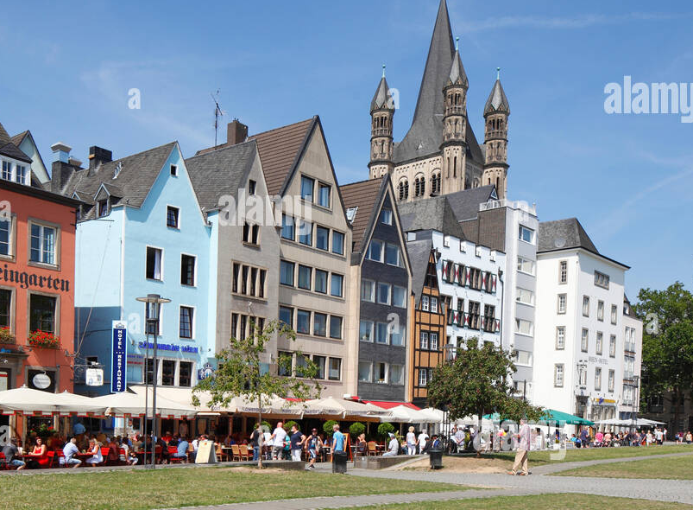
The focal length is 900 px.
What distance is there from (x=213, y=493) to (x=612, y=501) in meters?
10.4

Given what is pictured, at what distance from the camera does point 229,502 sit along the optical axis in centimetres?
2003

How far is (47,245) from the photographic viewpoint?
41.0 meters

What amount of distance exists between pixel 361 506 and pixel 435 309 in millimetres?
51026

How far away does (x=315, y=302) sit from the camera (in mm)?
58597

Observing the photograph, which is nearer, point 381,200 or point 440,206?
point 381,200

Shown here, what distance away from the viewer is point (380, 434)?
58877mm

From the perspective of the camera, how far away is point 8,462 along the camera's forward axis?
2910cm

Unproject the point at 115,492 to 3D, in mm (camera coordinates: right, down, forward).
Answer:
(-5581, 5727, 21364)

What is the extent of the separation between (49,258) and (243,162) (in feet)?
51.0

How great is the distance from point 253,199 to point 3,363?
19.5m

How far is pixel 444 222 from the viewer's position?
79775 millimetres

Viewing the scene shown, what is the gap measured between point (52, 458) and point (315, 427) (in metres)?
26.8

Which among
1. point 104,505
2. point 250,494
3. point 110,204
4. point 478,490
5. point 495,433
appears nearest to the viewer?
point 104,505

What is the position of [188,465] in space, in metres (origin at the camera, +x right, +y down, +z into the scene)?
(-6.00, 7.99, 33.84)

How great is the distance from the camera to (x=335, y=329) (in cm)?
6082

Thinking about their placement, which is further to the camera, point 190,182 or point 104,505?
point 190,182

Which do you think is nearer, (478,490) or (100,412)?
(478,490)

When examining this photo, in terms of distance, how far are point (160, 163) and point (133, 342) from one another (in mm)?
9883

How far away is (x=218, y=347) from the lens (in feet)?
163

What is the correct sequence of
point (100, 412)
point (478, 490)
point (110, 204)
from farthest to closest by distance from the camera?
point (110, 204) → point (100, 412) → point (478, 490)

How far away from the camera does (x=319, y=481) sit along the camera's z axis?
27.6 metres

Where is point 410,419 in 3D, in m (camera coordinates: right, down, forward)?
(3.36, 8.76, 48.53)
